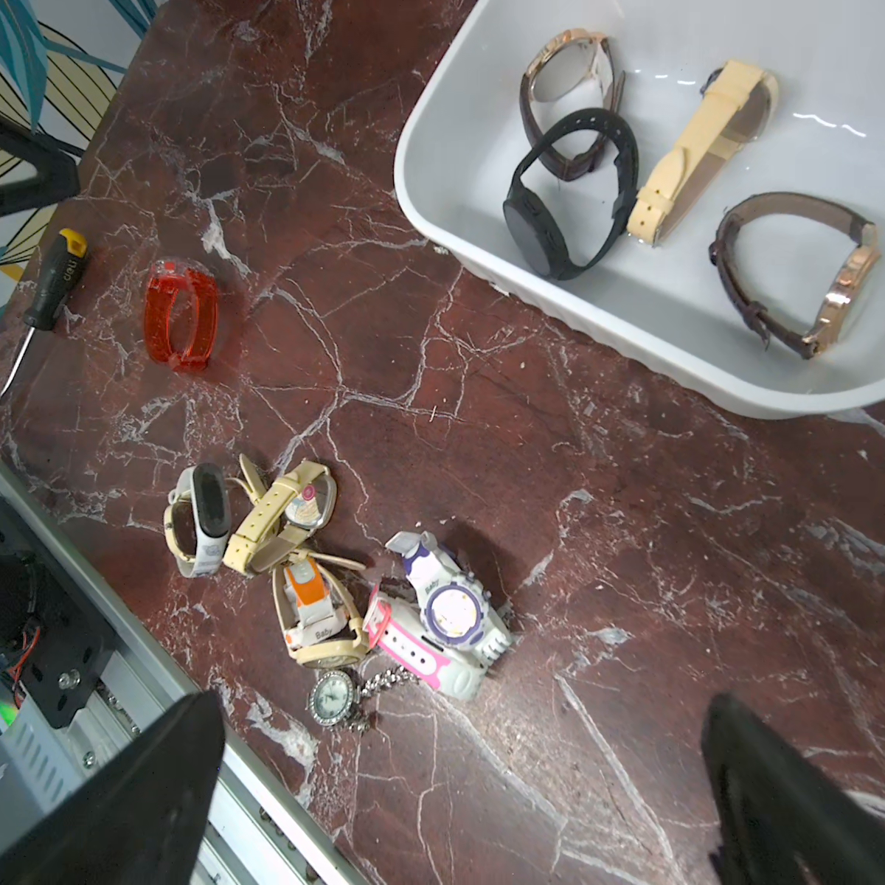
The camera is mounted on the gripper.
Which image direction, left or right, takes a centred tool toward the cream watch at x=742, y=90?
Right

Which side of the image is free of the cream watch at x=742, y=90, right or left?
Left

Pushing the black watch at x=531, y=223 over toward the brown-strap watch at x=767, y=204: right or left, camera view?
Right

If the brown-strap watch at x=767, y=204 got shoved toward the black watch at x=531, y=223, would it move to the right from the camera's view?
No

